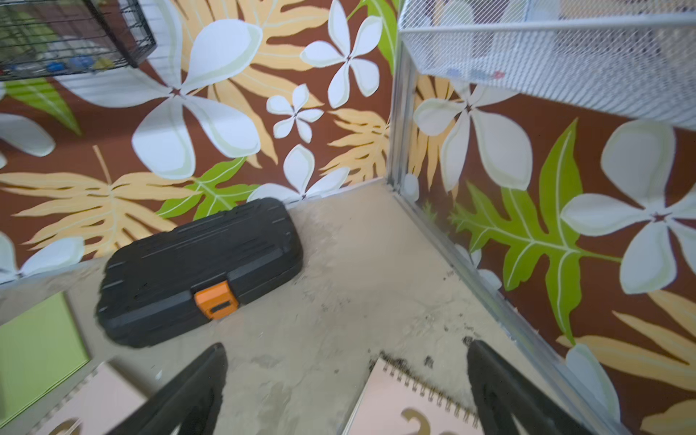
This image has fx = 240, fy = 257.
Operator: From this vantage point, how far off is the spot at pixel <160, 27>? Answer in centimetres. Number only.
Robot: 30.9
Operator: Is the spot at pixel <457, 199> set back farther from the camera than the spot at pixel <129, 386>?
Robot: yes
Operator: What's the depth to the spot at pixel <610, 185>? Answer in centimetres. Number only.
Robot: 22.2
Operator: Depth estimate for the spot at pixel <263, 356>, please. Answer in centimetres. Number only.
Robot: 30.1
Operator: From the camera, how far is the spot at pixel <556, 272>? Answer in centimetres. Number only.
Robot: 29.5
